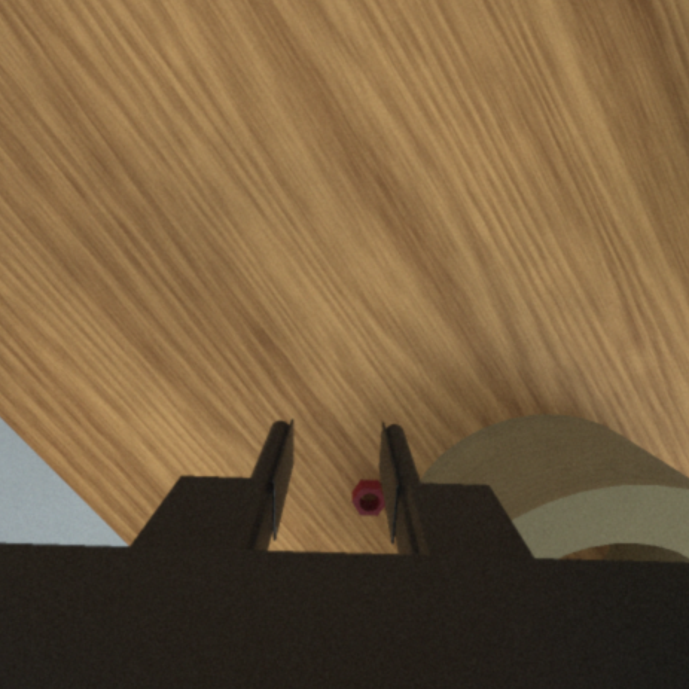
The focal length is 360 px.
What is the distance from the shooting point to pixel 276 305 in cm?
13.7

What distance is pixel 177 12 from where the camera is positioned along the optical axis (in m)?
0.117

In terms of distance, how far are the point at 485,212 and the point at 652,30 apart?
7.1 centimetres

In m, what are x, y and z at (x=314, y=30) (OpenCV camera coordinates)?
(-0.009, -0.098, 0.118)

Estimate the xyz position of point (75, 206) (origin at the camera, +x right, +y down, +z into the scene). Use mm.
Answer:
(-94, -48, 130)

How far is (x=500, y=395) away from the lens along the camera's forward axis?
0.145 meters

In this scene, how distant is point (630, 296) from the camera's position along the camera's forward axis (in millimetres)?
137

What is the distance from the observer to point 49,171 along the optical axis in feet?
0.418

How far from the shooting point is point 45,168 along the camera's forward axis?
5.00 inches

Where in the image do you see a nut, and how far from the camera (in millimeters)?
(371, 505), 153 millimeters

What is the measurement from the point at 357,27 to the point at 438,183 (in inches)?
2.09

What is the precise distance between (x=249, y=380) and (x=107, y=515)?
0.301 feet

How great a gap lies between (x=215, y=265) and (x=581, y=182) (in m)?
0.132

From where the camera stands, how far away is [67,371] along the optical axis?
5.63 inches

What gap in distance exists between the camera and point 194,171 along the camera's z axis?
0.127 m
